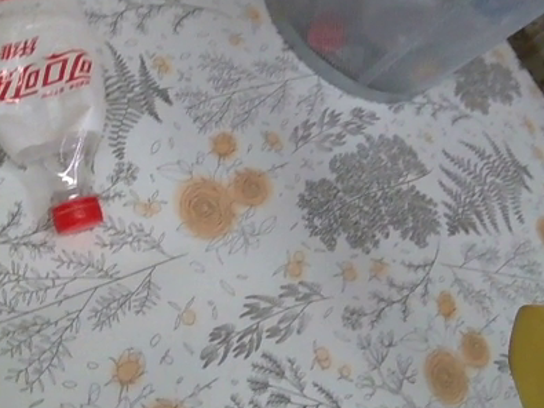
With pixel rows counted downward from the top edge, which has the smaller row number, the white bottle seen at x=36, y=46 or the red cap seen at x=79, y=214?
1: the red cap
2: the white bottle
2
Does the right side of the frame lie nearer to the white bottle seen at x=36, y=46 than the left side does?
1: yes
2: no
2
